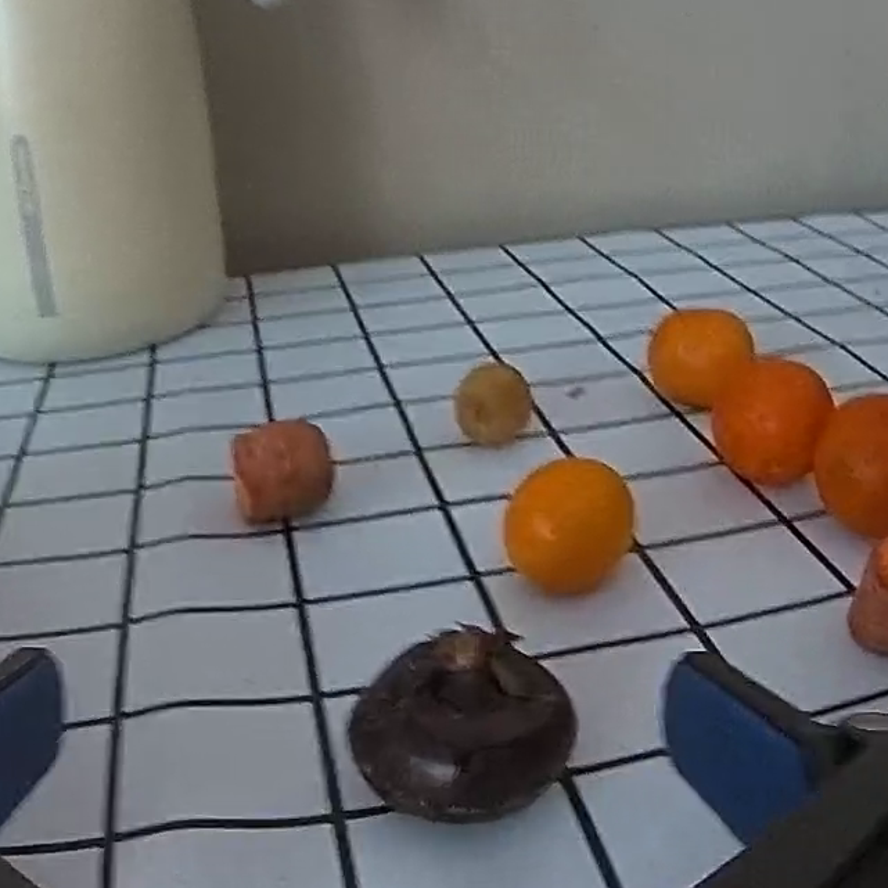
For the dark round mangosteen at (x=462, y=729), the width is 4 cm.
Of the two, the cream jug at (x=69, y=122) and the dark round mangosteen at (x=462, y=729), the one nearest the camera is the dark round mangosteen.
